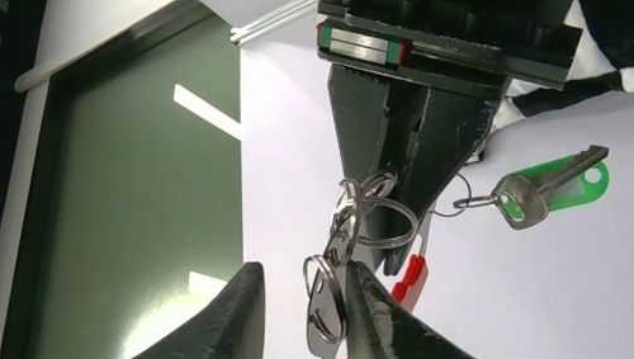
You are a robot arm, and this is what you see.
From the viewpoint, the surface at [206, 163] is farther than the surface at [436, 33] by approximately 108.9 cm.
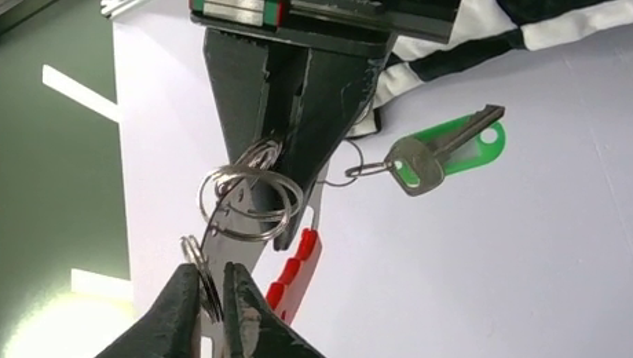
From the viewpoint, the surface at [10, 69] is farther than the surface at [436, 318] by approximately 61.0 cm.
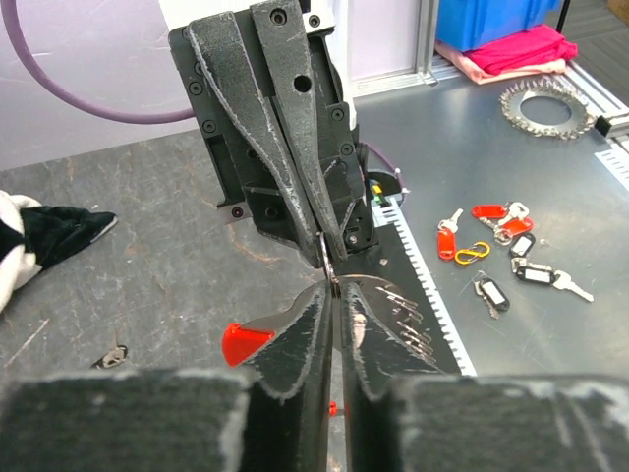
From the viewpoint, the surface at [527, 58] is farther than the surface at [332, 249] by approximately 63.8 cm.
